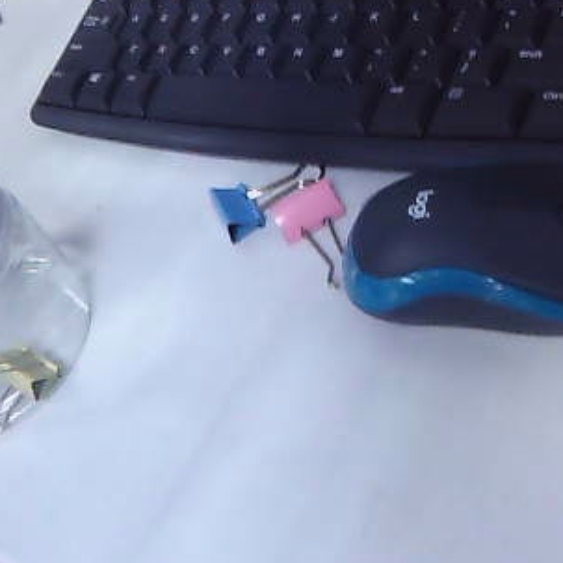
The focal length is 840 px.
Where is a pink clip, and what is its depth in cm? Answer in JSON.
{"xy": [314, 207], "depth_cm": 33.8}
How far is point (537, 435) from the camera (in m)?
0.255
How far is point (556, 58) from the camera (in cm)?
30.5
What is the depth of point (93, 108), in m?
0.417
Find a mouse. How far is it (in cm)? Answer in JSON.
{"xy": [541, 249], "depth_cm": 25.7}
